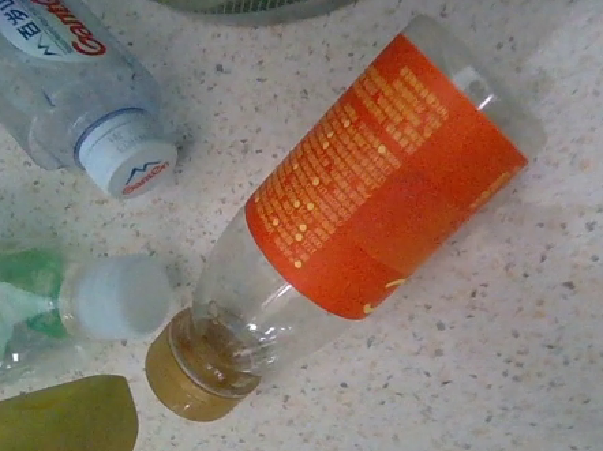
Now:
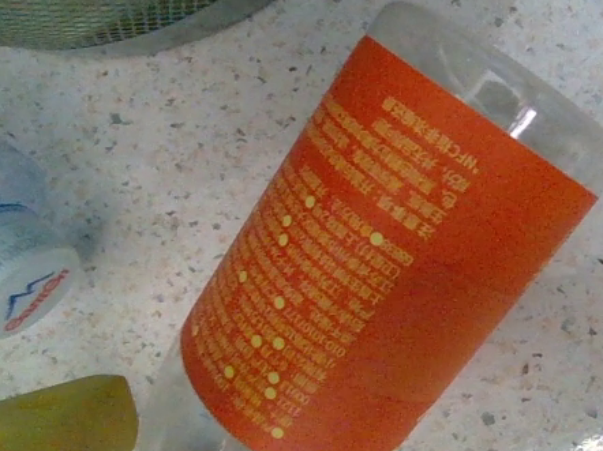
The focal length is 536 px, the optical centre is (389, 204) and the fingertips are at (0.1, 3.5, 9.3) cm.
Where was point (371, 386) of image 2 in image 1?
[361, 243]
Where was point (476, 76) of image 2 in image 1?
[461, 67]
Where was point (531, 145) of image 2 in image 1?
[486, 114]
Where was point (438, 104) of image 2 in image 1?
[432, 76]
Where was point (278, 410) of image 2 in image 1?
[301, 249]
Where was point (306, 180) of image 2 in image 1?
[346, 111]
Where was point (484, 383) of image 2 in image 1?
[443, 299]
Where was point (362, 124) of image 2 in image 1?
[386, 82]
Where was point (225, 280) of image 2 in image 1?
[283, 169]
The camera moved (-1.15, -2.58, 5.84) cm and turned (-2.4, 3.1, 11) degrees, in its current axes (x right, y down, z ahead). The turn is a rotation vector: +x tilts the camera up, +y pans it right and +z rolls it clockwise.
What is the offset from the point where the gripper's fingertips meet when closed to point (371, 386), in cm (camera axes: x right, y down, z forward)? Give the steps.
Match in image 1: (361, 243)
Lens distortion: small
Without the rotation = (361, 243) rotated by (2.4, -3.1, -11) degrees = (338, 228)
Shift in y = 228 - 386 = -158 px
Pixels from centre = 228 - 204 = 24 px
Depth = (focal length * move down - pixels from centre * move ahead) / shift = (536 * (-2.58) - 24 * 5.84) / (-158) = (-1382.88 - 140.16) / (-158) = -1523.04 / (-158) = 9.6 cm
Right of the camera = (x - centre x) * depth / focal length = (371 - 389) * 9.6 / 536 = -0.3 cm
Down from the camera = (y - centre y) * depth / focal length = (386 - 204) * 9.6 / 536 = 3.3 cm
Offset = (right, down, depth) - fingertips = (-0.3, 3.3, 9.6) - (0.1, 3.5, 9.3) = (-0.4, -0.2, 0.3) cm
Is that point where the fingertips would close? yes
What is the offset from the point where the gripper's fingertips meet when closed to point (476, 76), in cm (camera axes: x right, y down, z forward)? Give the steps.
Match in image 1: (461, 67)
Lens distortion: small
Without the rotation = (461, 67) rotated by (2.4, -3.1, -11) degrees = (403, 35)
Shift in x = 403 - 476 = -73 px
Pixels from centre = 403 - 389 = 14 px
Depth = (focal length * move right - pixels from centre * move ahead) / shift = (536 * (-1.15) - 14 * 5.84) / (-73) = (-616.4 - 81.76) / (-73) = -698.16 / (-73) = 9.6 cm
Right of the camera = (x - centre x) * depth / focal length = (476 - 389) * 9.6 / 536 = 1.6 cm
Down from the camera = (y - centre y) * depth / focal length = (76 - 204) * 9.6 / 536 = -2.3 cm
Offset = (right, down, depth) - fingertips = (1.6, -2.3, 9.6) - (0.1, 3.5, 9.3) = (1.5, -5.8, 0.3) cm
Is that point where the fingertips would close? no
